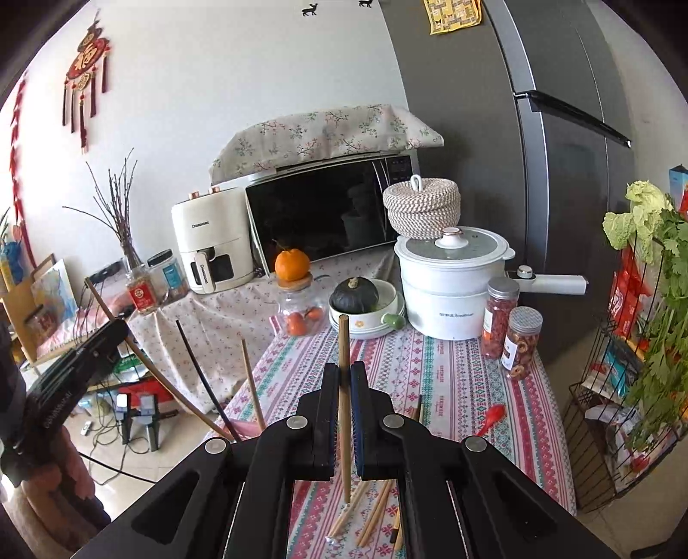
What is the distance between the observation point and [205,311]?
71.8cm

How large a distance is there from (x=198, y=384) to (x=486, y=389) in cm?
78.6

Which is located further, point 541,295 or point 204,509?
point 541,295

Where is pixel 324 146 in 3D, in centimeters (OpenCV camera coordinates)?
(-5.0, -37.1, 55.2)

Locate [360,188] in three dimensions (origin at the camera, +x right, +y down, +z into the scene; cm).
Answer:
(3.9, -29.5, 63.9)

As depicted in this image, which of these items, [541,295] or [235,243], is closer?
[541,295]

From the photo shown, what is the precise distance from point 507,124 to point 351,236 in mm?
512

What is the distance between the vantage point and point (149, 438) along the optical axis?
0.659 m

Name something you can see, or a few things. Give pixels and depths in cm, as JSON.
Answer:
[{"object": "orange", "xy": [292, 266], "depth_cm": 56.2}, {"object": "white pot", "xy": [449, 288], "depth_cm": 42.8}, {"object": "squash", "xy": [365, 305], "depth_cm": 53.9}, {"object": "red spoon", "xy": [492, 417], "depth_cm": 32.8}]

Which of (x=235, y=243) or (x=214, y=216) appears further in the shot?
(x=235, y=243)

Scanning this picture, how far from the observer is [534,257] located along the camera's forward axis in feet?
1.684

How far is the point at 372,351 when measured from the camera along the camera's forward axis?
0.527 metres

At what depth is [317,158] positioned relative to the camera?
1.855 feet

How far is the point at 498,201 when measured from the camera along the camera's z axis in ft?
1.892

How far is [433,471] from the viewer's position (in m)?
0.056

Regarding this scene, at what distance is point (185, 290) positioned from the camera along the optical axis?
729 millimetres

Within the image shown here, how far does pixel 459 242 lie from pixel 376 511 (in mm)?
465

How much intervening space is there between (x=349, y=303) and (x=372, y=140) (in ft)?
1.323
